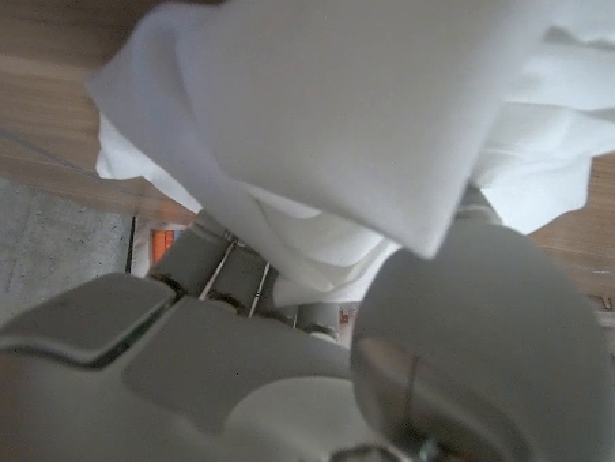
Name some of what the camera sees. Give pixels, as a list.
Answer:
- cloth [415, 111]

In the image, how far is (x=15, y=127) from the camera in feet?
0.740

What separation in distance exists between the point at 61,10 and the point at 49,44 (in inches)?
1.06

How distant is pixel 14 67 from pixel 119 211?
0.560 meters

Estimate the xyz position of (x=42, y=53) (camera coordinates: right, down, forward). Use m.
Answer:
(-0.109, -0.067, 0.129)

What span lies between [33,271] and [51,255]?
4.1 cm

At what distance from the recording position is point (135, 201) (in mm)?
467

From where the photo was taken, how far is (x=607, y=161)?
13.0 centimetres

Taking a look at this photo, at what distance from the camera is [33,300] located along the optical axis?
53.4 centimetres

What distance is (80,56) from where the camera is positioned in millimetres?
126

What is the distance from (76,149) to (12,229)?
0.375m

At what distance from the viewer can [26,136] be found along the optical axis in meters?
0.244

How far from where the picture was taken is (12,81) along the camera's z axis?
15.7 centimetres

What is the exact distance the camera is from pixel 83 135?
217 millimetres

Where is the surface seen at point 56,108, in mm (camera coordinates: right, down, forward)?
(-145, -65, 179)
